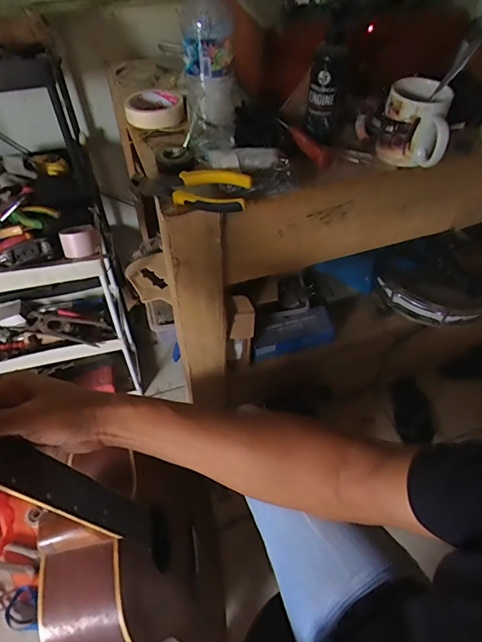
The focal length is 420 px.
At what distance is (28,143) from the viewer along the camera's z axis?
0.953 meters

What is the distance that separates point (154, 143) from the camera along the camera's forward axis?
644 millimetres

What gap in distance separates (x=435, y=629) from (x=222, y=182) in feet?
1.583

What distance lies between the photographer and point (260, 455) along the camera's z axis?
38.6 centimetres

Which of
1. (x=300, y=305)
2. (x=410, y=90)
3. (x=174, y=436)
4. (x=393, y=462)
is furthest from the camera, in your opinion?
(x=300, y=305)

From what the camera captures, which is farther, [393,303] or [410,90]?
[393,303]

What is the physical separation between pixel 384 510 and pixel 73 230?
2.261 ft

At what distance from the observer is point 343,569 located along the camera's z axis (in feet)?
1.742

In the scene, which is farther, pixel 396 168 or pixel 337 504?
pixel 396 168

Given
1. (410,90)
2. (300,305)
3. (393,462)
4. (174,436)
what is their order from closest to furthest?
(393,462) < (174,436) < (410,90) < (300,305)

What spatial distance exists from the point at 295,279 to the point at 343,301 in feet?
0.416

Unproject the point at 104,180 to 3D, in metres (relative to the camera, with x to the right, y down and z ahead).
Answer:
(-0.347, -0.356, 1.069)

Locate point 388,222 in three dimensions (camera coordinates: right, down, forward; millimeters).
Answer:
(245, -164, 701)

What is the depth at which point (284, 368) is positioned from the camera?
3.188 ft

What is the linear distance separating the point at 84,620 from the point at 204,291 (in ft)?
1.482

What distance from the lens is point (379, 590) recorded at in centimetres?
50.6

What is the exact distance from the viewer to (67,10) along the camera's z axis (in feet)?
2.783

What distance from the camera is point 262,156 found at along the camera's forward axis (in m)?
0.558

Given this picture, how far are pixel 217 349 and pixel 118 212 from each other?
22.44 inches

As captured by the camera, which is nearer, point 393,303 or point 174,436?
point 174,436

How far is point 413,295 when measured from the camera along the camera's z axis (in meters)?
0.963

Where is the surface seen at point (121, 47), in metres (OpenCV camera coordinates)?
(-0.248, -0.570, 0.875)

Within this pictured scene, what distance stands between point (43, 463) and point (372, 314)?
2.501ft
